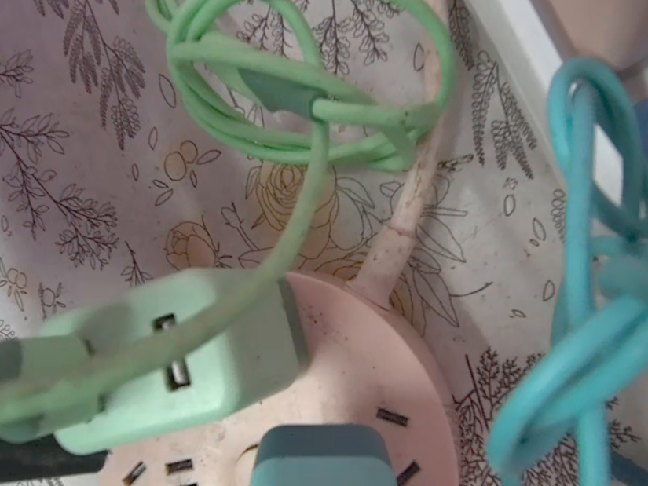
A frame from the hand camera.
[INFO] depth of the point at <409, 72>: 160mm
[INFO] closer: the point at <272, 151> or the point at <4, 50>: The point at <272, 151>
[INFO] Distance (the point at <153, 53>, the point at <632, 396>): 175mm
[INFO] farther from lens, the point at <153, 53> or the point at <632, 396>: The point at <153, 53>
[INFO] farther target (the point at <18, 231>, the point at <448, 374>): The point at <18, 231>
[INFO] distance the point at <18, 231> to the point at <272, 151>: 102mm
